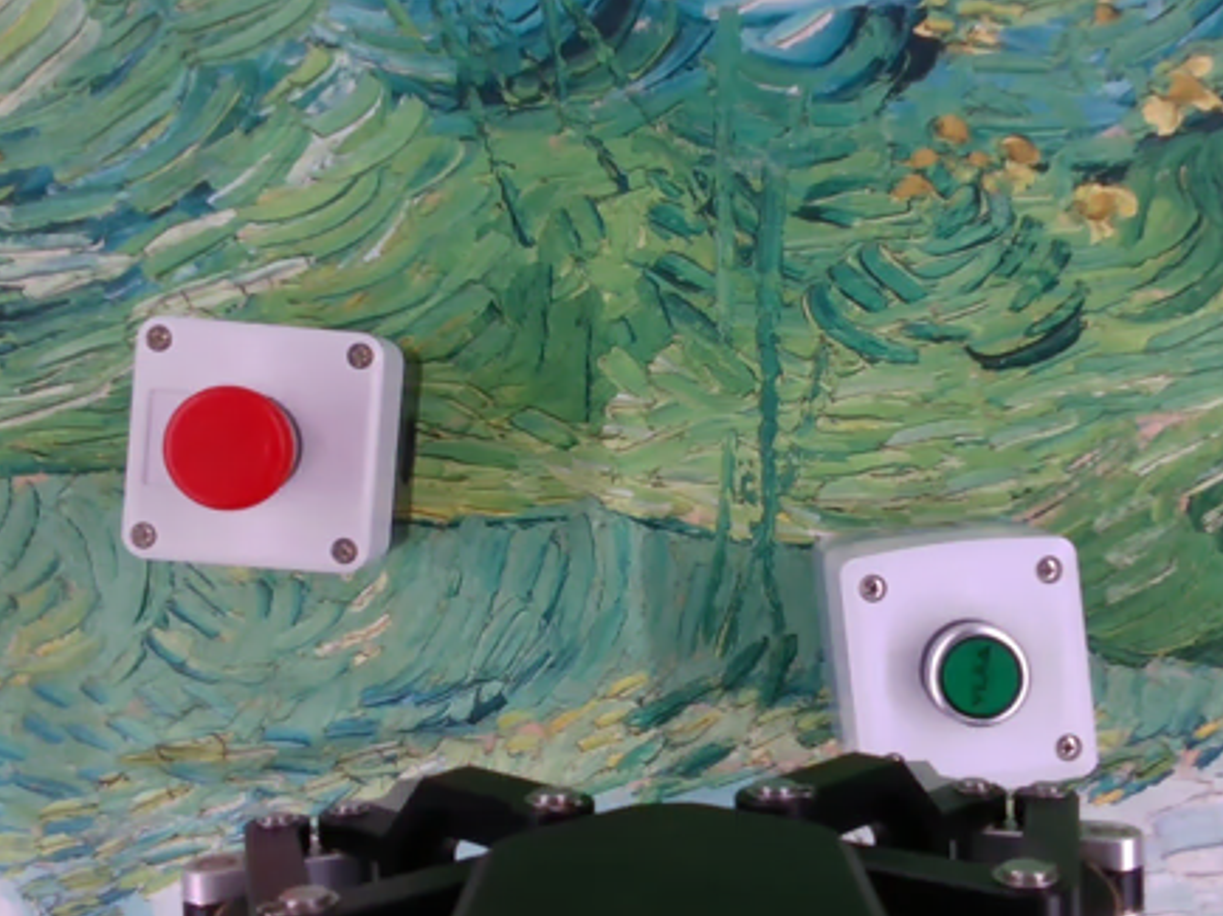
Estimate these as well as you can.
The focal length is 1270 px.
The distance between the camera and the green button at column 979, row 669 comes out to 36.6cm.
The distance between the camera and the red button at column 232, row 435 comes out to 35.6cm.
Width-wise, the green button at column 979, row 669 comes in at 2.3cm.
For the red button at column 232, row 435, the width is 3.6cm.
